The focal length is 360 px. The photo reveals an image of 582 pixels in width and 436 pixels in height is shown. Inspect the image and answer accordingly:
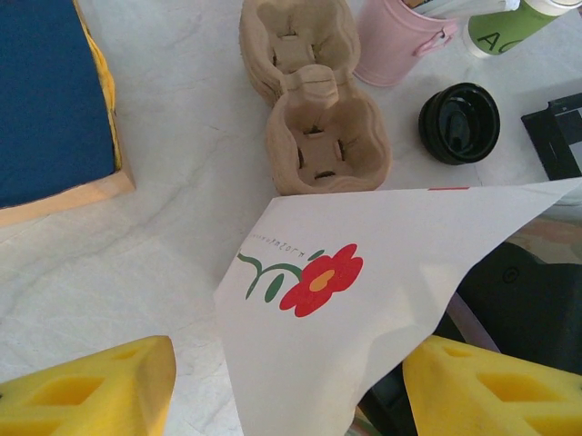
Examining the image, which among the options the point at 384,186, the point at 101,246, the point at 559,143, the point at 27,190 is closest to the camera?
the point at 27,190

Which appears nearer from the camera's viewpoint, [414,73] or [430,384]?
[430,384]

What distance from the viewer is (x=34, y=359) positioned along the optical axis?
0.998ft

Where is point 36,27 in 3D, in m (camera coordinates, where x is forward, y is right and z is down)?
(0.321, -0.226, -0.174)

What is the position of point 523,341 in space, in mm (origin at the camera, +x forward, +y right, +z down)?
(109, 73, 38)

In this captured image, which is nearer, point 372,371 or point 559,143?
point 372,371

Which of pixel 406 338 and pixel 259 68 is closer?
pixel 406 338

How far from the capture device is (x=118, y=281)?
33.1 centimetres

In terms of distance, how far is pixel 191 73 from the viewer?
388mm

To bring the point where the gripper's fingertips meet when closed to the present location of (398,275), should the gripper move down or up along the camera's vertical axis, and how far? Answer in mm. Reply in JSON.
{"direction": "up", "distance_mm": 20}

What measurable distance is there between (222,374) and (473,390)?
0.309m

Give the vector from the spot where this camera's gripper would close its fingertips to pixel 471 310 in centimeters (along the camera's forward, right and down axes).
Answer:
(3.9, 6.8, -0.1)

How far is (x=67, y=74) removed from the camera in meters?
0.323

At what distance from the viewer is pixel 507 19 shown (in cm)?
41.5

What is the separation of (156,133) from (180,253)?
0.128 m

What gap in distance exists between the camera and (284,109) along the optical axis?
1.023 feet

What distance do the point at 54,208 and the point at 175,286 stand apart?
0.127m

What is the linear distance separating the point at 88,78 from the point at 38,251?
0.165 metres

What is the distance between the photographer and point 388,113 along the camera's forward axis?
1.419 feet

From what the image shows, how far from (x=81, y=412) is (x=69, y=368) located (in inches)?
0.70

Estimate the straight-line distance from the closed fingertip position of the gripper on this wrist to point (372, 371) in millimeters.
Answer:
21

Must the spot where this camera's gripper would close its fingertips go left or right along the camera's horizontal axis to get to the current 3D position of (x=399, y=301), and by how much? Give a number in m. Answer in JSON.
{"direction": "right", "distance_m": 0.029}

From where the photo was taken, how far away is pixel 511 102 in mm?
480

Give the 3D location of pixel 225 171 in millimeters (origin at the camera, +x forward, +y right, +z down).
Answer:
(374, -64, -50)

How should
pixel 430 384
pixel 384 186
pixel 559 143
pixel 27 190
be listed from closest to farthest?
1. pixel 430 384
2. pixel 27 190
3. pixel 384 186
4. pixel 559 143

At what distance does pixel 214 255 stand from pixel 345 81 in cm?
20.9

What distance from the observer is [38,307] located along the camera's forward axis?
0.313 metres
